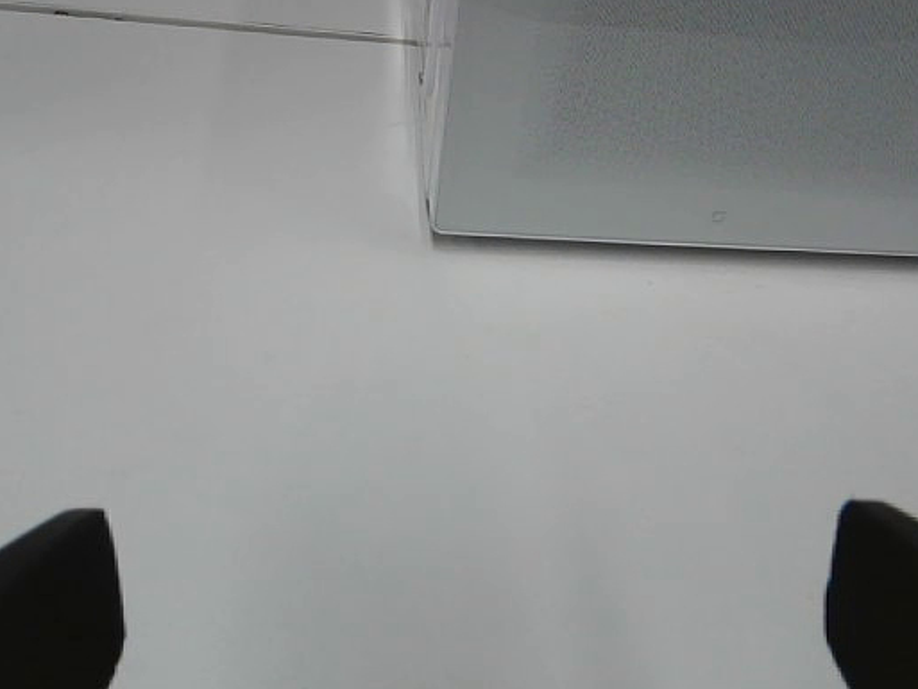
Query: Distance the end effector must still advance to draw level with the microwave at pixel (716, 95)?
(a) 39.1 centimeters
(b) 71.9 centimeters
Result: a
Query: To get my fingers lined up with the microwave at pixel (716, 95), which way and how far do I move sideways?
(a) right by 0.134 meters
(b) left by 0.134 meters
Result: a
